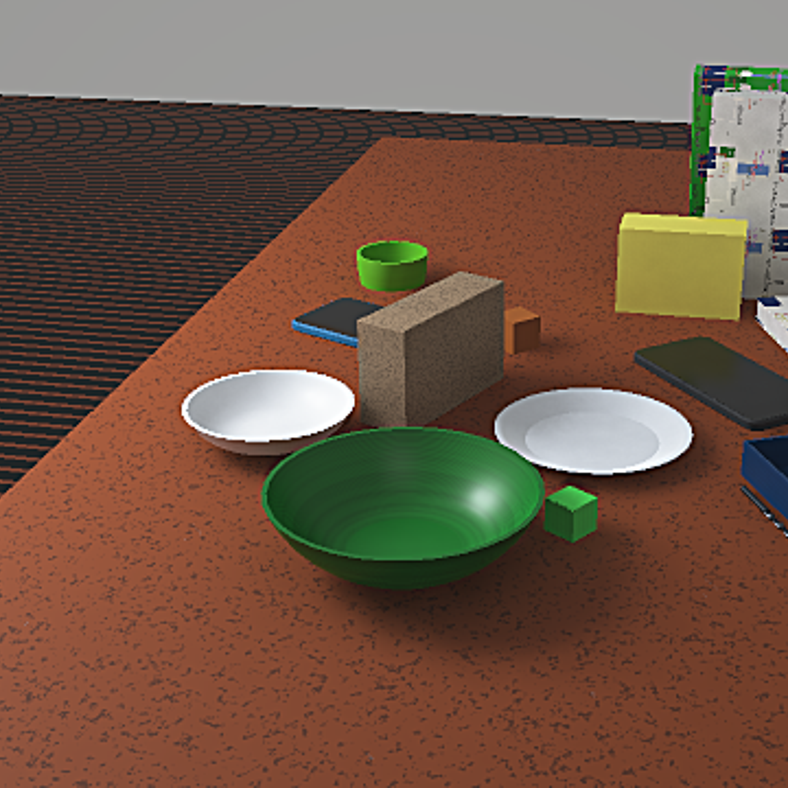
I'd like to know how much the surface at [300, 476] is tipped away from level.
roughly 59 deg

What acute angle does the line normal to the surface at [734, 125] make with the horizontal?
roughly 0 deg

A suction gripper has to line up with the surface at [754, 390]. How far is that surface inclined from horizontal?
roughly 0 deg

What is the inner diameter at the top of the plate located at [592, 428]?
roughly 12 cm

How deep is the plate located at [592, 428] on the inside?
roughly 1 cm

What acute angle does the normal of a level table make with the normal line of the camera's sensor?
roughly 66 deg

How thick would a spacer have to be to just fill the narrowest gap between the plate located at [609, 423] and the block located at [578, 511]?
roughly 4 cm

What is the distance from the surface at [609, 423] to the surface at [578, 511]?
roughly 16 cm

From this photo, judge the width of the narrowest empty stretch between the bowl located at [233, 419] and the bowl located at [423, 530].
roughly 5 cm

